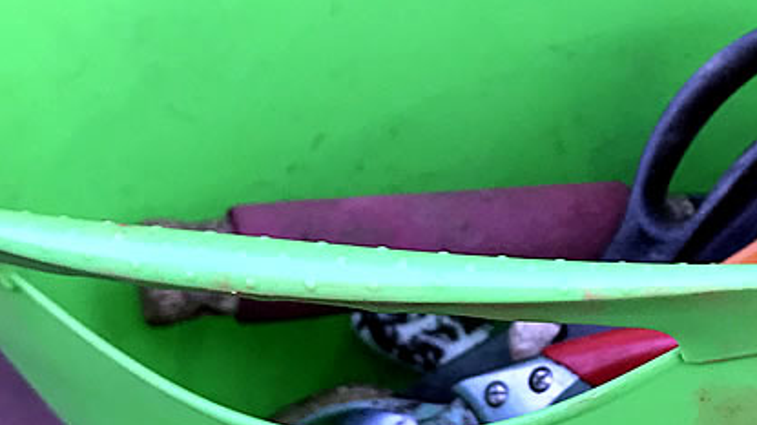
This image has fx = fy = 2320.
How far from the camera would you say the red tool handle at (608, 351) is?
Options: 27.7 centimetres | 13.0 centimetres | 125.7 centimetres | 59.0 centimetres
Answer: 59.0 centimetres
